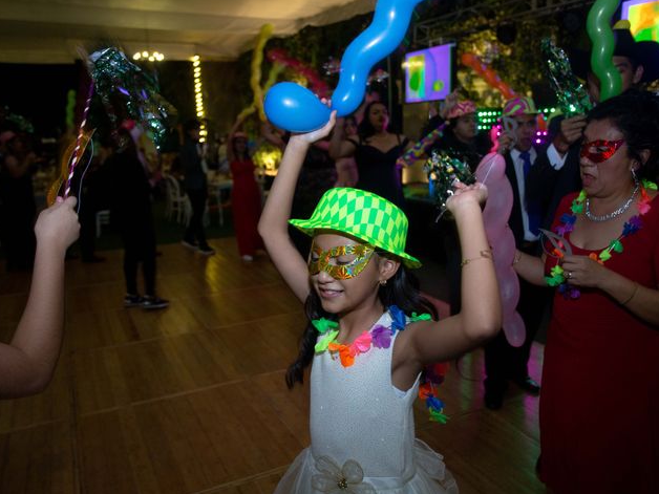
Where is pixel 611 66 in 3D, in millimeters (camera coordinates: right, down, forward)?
(1097, -702, 1990)

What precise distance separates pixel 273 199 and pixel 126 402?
2304 mm

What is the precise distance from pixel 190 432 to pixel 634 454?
219 centimetres

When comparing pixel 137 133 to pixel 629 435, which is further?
pixel 137 133

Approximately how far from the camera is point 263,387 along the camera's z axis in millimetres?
3381

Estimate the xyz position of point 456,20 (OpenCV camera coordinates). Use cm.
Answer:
(165, -294, 663)

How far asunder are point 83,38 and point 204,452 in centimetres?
982

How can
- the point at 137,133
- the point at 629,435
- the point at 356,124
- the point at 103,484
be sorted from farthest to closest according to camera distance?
the point at 137,133 > the point at 356,124 > the point at 103,484 > the point at 629,435

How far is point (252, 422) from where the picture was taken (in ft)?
9.78

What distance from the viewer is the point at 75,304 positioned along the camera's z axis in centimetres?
516

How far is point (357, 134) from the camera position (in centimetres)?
446

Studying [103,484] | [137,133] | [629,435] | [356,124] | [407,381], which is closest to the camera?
[407,381]

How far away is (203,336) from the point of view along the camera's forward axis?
4.28 meters

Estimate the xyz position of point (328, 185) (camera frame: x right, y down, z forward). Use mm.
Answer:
(-5, -579, 4777)

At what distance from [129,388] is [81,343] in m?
1.04

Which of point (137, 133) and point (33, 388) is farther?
point (137, 133)

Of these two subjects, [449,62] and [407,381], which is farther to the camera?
[449,62]

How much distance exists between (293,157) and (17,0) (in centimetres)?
714

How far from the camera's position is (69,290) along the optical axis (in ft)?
18.6

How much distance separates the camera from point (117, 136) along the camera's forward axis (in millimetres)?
1838

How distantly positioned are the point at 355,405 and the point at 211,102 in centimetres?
1490

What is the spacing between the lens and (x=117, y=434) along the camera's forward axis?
2.89 metres

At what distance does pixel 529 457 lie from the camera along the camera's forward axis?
8.49ft
